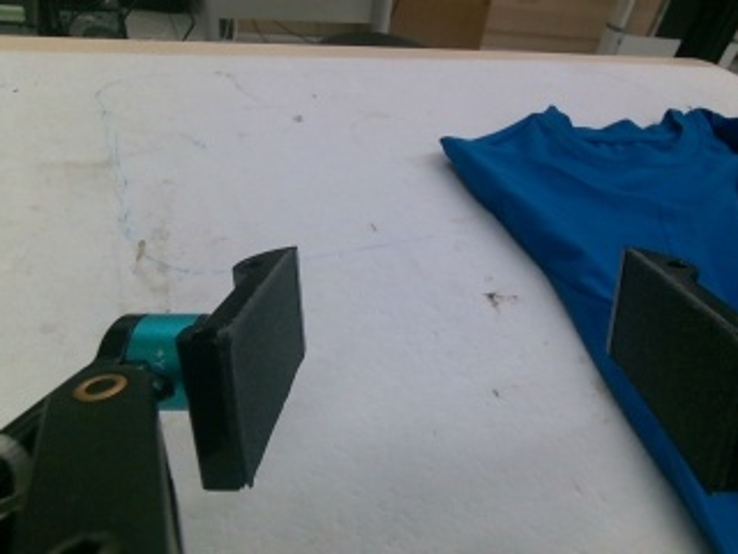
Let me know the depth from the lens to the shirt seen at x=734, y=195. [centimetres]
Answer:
27.5 centimetres
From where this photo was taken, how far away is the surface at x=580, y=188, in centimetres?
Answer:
24.8 centimetres
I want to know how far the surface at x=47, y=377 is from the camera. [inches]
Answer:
5.4 inches
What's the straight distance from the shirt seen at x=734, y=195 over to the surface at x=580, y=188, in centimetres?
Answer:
11.1 centimetres
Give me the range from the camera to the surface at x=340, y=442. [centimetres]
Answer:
13.4 centimetres
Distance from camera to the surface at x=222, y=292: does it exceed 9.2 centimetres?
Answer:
Yes
